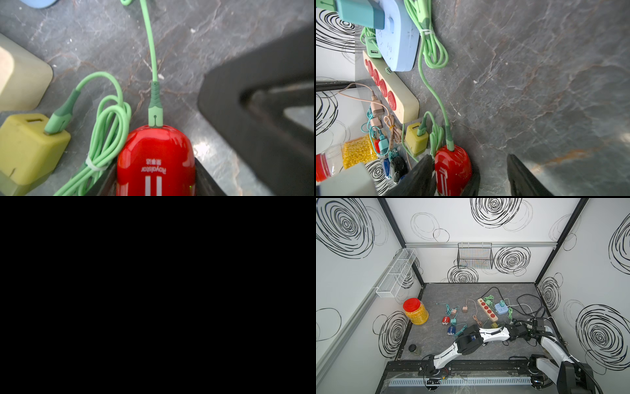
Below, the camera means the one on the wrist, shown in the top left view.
Q: How far does the camera sit from the yellow charger at (30, 145) (centimeters)? Number only.
A: 7.9
Q: Give me the depth of the grey table at (229, 33). (Unit: centimeters) Number only.
A: 9.8
Q: How much is the distance from pixel (155, 167) to the red shaver at (155, 153) (centimeters)? Number only.
A: 0.7
Q: From the camera's viewpoint, is pixel (49, 124) closer in than pixel (171, 181)?
A: no
Q: Q: distance between the yellow charger at (30, 145) and the grey table at (229, 33) (centimeters)? Number only.
A: 18.0
